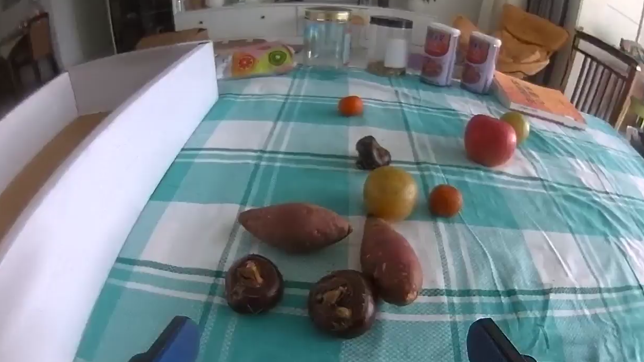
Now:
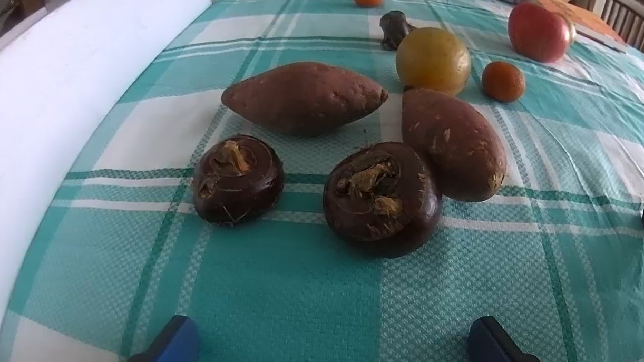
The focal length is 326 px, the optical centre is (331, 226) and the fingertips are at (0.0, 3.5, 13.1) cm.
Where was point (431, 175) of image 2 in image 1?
[370, 293]
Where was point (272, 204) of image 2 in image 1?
[277, 303]
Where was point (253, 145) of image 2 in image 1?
[264, 265]
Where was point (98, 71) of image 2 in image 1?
[137, 175]
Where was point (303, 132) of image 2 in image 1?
[296, 252]
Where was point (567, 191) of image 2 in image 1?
[480, 288]
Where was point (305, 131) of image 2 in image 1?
[297, 251]
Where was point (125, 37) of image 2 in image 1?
[155, 144]
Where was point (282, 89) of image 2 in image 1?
[282, 225]
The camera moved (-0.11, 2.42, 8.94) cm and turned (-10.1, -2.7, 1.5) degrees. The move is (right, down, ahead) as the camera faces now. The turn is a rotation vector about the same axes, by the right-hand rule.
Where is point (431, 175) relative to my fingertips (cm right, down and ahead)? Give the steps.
Same point in image 1: (370, 293)
Lens distortion: small
With the camera's turn undone = (370, 293) rotated by (10.1, 2.7, -1.5) degrees = (386, 234)
Parallax in y = 234 - 175 = 59 px
Pixels from centre = 234 - 226 = 8 px
Depth = (focal length * move down - pixels from centre * move ahead) / parallax = (326 * 2.42 - 8 * 8.94) / 59 = (788.92 - 71.52) / 59 = 717.4 / 59 = 12.2 cm
Right of the camera ≈ 3.9 cm
Down from the camera ≈ -2.0 cm
Offset = (right, down, depth) - fingertips = (3.9, -2.0, 12.2) - (0.0, 3.5, 13.1) = (3.9, -5.5, -0.9) cm
Is that point where the fingertips would close? no
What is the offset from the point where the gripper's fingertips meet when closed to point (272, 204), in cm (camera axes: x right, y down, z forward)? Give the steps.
Same point in image 1: (277, 303)
Lens distortion: too large to triangulate
Depth by eye ≈ 13.6 cm
Right of the camera = (x - centre x) * depth / focal length = (272 - 331) * 13.6 / 326 = -2.5 cm
Down from the camera = (y - centre y) * depth / focal length = (204 - 226) * 13.6 / 326 = -0.9 cm
Offset = (right, down, depth) - fingertips = (-2.5, -0.9, 13.6) - (0.0, 3.5, 13.1) = (-2.5, -4.4, 0.5) cm
Is that point where the fingertips would close? no
